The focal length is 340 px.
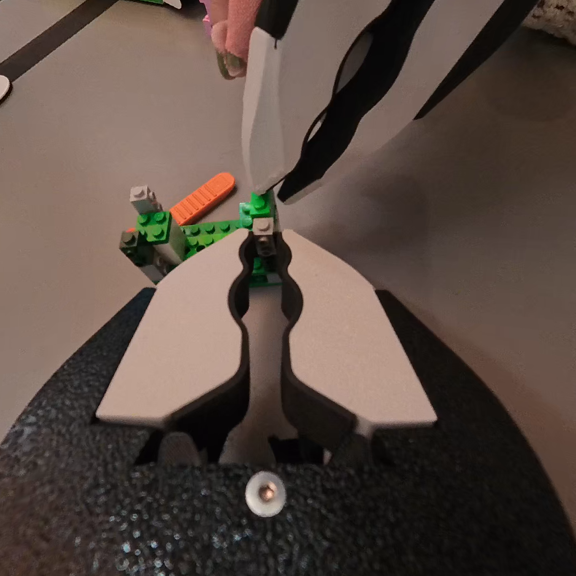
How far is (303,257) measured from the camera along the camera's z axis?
110mm

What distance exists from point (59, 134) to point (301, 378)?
0.29m

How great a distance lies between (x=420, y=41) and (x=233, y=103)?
173 mm

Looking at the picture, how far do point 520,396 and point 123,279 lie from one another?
0.19 meters

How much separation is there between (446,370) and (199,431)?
53mm

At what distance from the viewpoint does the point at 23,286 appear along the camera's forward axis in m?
0.19

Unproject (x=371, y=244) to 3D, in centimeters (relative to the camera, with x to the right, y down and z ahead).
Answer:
(4.2, -2.4, 17.8)

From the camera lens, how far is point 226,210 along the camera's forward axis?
19.8cm

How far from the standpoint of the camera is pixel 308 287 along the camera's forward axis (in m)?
0.10

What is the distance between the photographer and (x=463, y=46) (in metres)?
0.11

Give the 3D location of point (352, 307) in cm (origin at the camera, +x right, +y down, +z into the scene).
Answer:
(1.6, 0.4, 9.2)

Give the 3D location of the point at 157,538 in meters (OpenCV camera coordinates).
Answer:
(-0.018, 0.033, 0.047)

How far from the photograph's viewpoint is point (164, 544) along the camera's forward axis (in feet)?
0.15

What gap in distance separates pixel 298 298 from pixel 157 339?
38mm

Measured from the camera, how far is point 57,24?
33.1cm

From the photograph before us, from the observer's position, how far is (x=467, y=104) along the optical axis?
0.691 ft

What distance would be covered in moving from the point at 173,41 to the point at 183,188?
0.18m

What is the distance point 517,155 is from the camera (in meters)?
0.19
